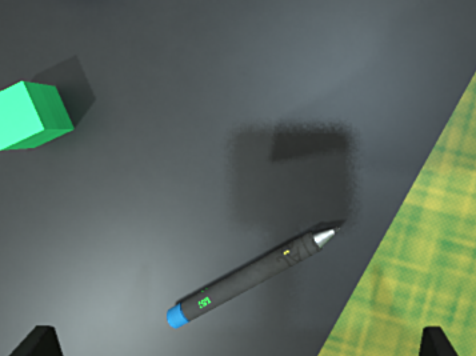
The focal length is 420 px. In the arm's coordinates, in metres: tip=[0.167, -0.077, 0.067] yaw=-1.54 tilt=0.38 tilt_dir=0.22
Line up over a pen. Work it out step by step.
Pen: pixel (250, 276)
Where the gripper would land: (271, 258)
Offset right in the picture: about -0.009 m
Offset up in the picture: about -0.009 m
Picture right, in the arm's axes = (cos(yaw), sin(yaw)) = (cos(-1.54), sin(-1.54)) = (0.031, -1.000)
Picture up, in the arm's axes = (-sin(yaw), cos(yaw)) = (1.000, 0.031)
Move = offset right * picture right + offset up * picture up = -0.009 * (0.031, -1.000) + (-0.009) * (1.000, 0.031) = (-0.009, 0.009) m
New position = tip + move = (0.167, -0.077) + (-0.009, 0.009) = (0.158, -0.068) m
Length of the move = sqrt((-0.009)^2 + 0.009^2) = 0.013 m
Lined up to begin with (within 0.02 m)? 0.013 < 0.02, so yes
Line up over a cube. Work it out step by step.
Cube: pixel (26, 115)
Where the gripper would land: (271, 258)
Offset right in the picture: about -0.106 m
Offset up in the picture: about 0.065 m
Picture right, in the arm's axes = (cos(yaw), sin(yaw)) = (cos(-1.54), sin(-1.54)) = (0.031, -1.000)
Picture up, in the arm's axes = (-sin(yaw), cos(yaw)) = (1.000, 0.031)
Move = offset right * picture right + offset up * picture up = -0.106 * (0.031, -1.000) + 0.065 * (1.000, 0.031) = (0.062, 0.108) m
New position = tip + move = (0.167, -0.077) + (0.062, 0.108) = (0.229, 0.031) m
Length of the move = sqrt(0.062^2 + 0.108^2) = 0.125 m
Lined up to begin with (within 0.02 m)? 0.125 >= 0.02, so no
